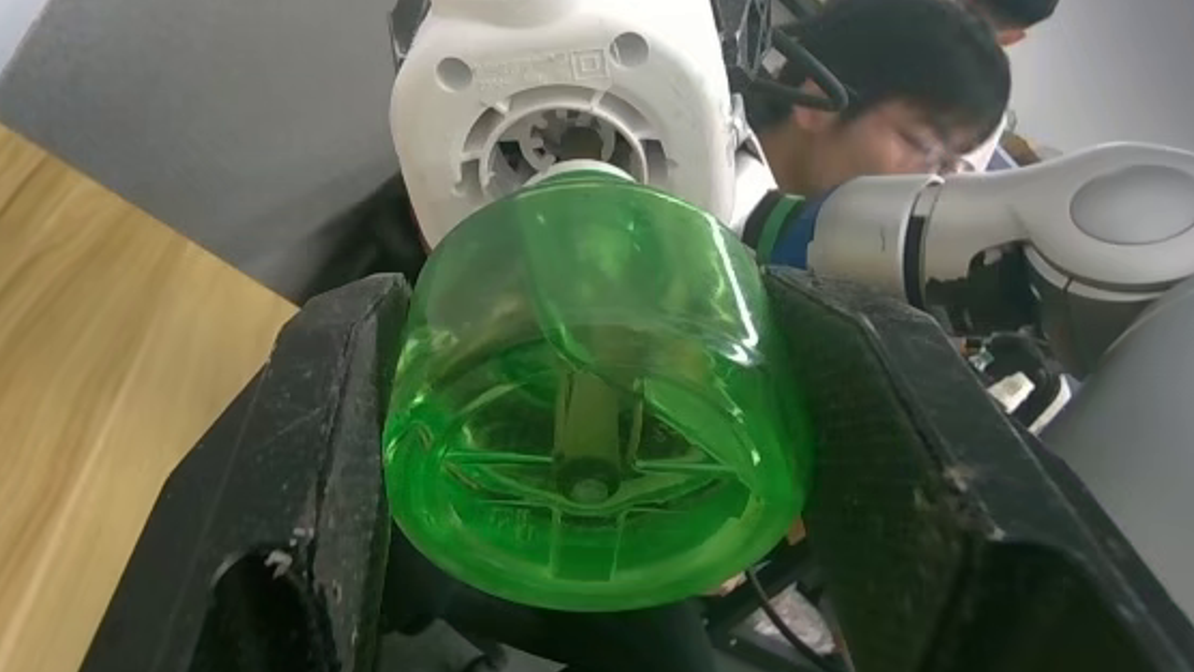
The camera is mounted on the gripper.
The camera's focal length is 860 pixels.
The translucent green liquid bottle: how wide? A rough figure will do.
Answer:
About 40 mm across.
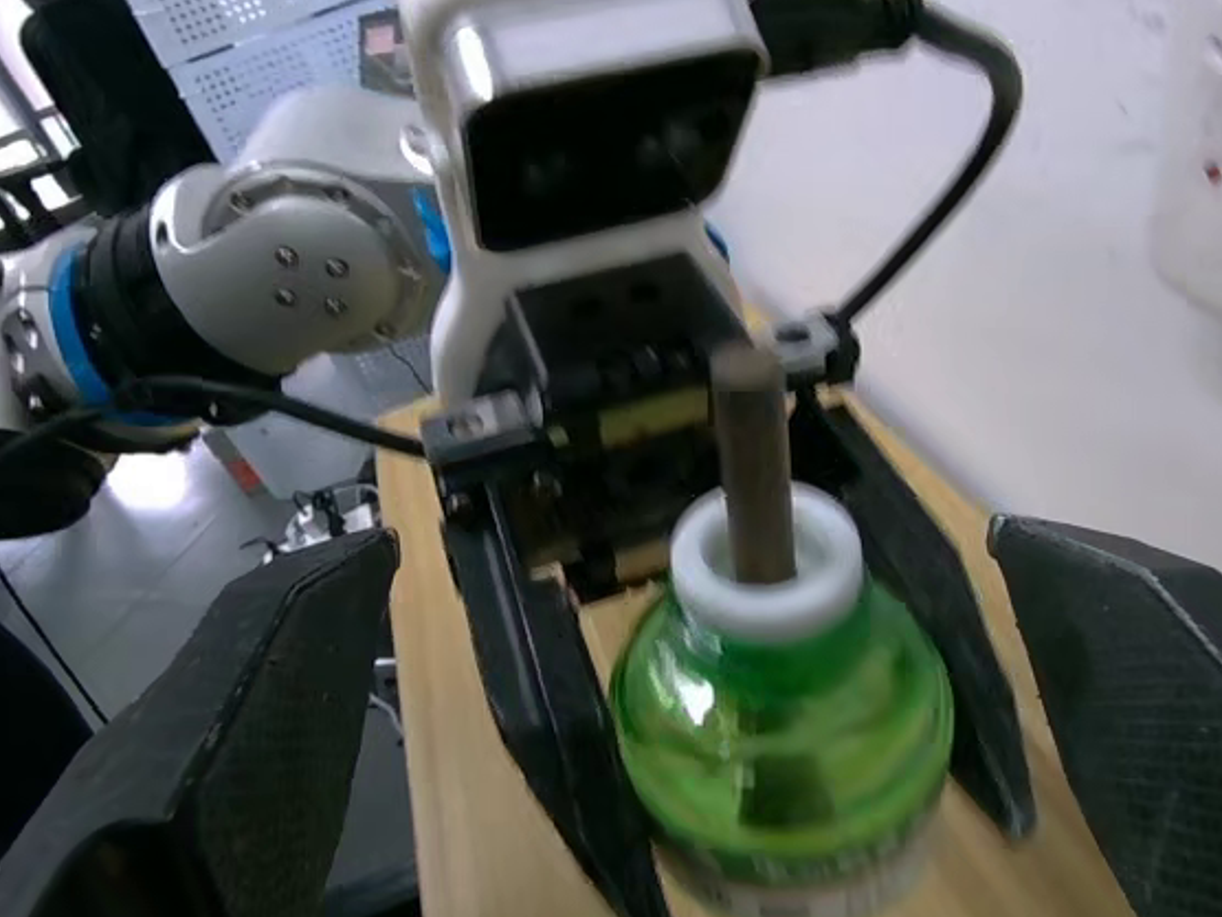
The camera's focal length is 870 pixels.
The green liquid bottle: how wide? A rough figure will do.
Answer:
About 41 mm across.
